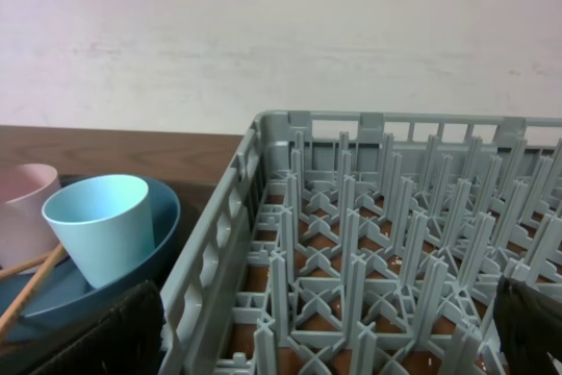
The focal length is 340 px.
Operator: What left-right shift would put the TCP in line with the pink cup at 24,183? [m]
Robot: 0.275 meters to the left, roughly.
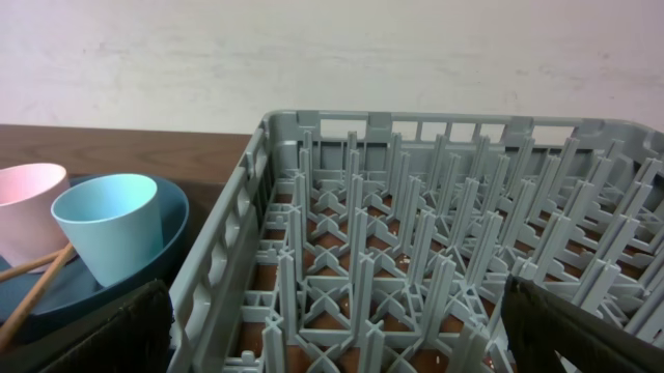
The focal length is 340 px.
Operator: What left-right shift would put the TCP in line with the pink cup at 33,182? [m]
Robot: 0.275 meters to the left, roughly.
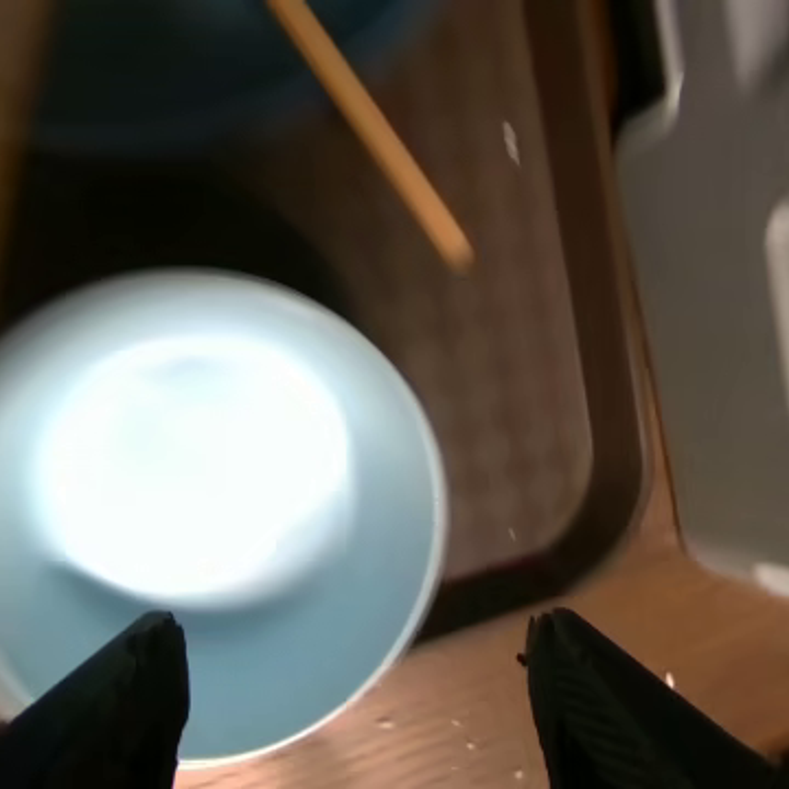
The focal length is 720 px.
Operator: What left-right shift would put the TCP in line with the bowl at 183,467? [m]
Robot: 0.049 meters to the left, roughly.
